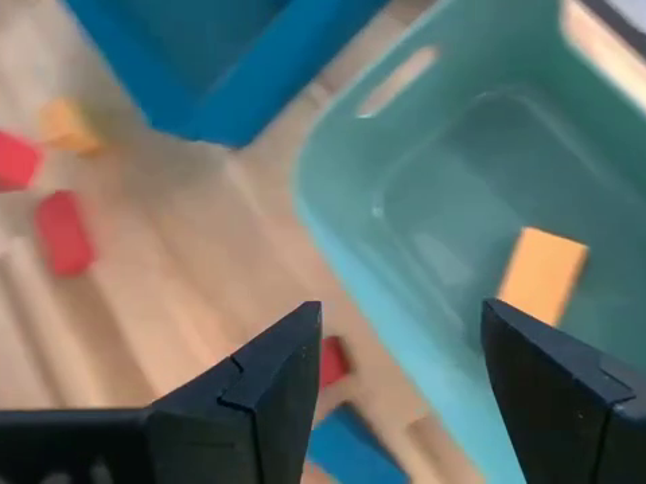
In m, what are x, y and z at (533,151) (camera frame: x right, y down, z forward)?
(0.118, -0.051, 0.235)

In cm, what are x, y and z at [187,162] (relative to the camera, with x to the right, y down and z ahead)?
(-9.7, -5.8, 32.6)

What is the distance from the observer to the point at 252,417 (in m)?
0.06

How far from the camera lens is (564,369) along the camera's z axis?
0.215ft

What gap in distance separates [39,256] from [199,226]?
15.2cm

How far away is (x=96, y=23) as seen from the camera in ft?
0.97

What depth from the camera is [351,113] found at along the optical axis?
8.10 inches

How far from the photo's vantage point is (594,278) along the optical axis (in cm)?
21.6

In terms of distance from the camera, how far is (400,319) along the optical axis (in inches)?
7.85

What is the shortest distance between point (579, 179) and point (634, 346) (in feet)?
0.30

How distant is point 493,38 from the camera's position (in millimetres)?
204

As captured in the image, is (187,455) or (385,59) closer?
(187,455)

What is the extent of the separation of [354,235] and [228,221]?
0.12 metres

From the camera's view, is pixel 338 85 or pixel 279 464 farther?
pixel 338 85

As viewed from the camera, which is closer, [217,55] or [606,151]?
[606,151]

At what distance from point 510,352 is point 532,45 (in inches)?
7.15

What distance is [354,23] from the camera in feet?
0.89
